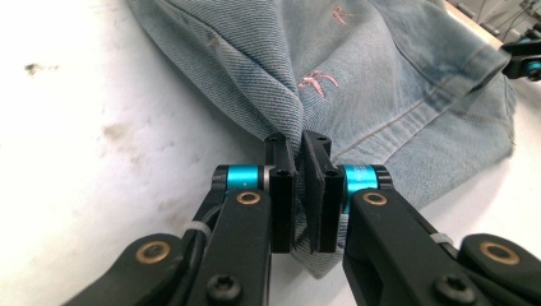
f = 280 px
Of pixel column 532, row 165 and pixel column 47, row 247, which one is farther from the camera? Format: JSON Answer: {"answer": "pixel column 532, row 165"}
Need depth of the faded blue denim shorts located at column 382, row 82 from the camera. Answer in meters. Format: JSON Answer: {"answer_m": 0.208}
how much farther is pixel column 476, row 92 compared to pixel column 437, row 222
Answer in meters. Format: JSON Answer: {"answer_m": 0.107}
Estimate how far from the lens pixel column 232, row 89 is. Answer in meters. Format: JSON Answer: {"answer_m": 0.124}
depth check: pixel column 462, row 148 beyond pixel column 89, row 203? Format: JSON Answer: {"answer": true}
